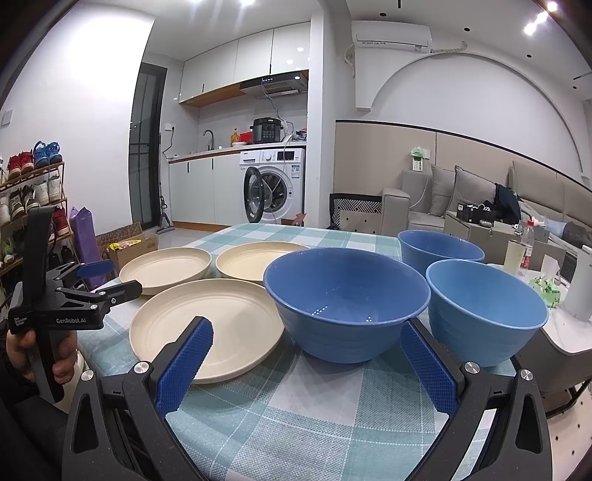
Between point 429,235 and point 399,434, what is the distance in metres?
0.389

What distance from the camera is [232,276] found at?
1.106 feet

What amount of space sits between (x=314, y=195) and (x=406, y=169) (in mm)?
997

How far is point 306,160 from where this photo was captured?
175.7 cm

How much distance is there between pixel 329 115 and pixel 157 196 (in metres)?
2.153

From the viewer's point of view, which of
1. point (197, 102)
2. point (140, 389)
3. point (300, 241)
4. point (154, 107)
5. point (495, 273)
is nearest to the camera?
point (140, 389)

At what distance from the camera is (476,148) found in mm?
1624

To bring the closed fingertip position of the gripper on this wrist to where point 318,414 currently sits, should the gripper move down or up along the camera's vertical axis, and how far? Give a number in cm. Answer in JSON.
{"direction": "down", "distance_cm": 9.8}

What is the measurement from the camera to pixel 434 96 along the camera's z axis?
161.5 cm

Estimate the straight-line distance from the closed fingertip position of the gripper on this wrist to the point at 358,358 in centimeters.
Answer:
8.8

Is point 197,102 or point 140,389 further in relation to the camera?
point 197,102

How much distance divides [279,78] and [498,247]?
2.288 m

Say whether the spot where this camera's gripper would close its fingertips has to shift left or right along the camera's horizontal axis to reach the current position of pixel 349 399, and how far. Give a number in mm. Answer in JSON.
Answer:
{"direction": "right", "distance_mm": 38}

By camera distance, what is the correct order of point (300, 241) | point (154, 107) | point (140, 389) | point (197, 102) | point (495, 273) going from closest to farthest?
point (140, 389) → point (495, 273) → point (300, 241) → point (154, 107) → point (197, 102)

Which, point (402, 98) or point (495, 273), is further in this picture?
point (402, 98)

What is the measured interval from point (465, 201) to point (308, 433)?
6.239 feet

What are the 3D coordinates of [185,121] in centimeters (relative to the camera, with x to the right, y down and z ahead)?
(-162.6, -181.1, 232.2)

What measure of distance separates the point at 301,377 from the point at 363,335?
0.286ft

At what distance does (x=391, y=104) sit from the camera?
181.3 cm

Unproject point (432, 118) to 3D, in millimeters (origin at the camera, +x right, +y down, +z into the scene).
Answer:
(1266, -1392, 1713)

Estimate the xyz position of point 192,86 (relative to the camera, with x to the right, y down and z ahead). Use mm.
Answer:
(-1431, -2130, 1979)

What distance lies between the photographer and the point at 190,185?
90.51 inches

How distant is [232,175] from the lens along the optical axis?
2074 mm

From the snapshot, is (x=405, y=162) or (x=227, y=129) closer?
(x=405, y=162)

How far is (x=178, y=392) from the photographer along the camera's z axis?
2.64 inches

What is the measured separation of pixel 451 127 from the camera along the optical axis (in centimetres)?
166.9

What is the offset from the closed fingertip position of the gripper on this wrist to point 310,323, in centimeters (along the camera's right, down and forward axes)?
(0.2, 1.3, 3.3)
